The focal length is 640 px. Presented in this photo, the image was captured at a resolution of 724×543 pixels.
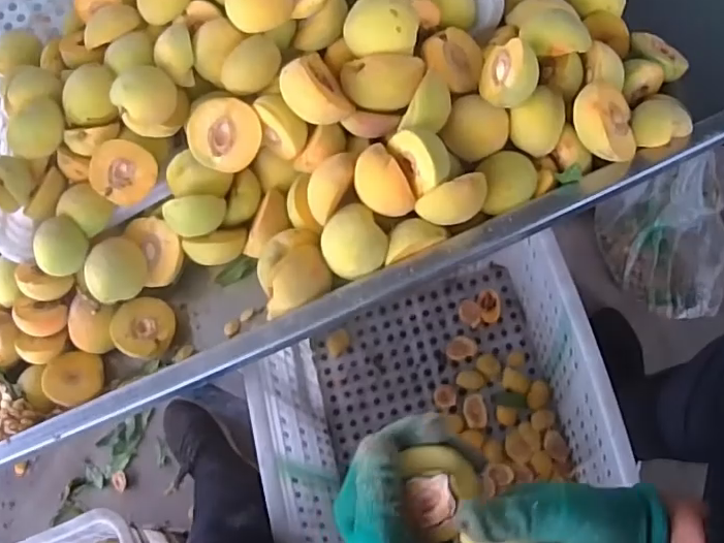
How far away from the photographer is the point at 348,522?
0.333 meters

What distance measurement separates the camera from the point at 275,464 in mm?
633

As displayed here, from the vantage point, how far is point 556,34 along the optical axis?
48.4cm

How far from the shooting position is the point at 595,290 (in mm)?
883

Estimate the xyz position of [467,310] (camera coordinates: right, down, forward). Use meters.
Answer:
(0.154, 0.056, 0.916)

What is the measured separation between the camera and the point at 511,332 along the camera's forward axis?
89.6 centimetres

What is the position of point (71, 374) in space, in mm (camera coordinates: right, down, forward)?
(-265, 93, 532)

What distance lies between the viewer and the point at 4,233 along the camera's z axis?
51.7 cm

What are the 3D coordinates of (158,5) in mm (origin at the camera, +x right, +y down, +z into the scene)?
(-189, -255, 545)

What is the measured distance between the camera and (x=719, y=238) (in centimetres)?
84.7

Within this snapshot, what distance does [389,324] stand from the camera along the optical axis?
36.77 inches

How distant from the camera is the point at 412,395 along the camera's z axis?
87.5cm
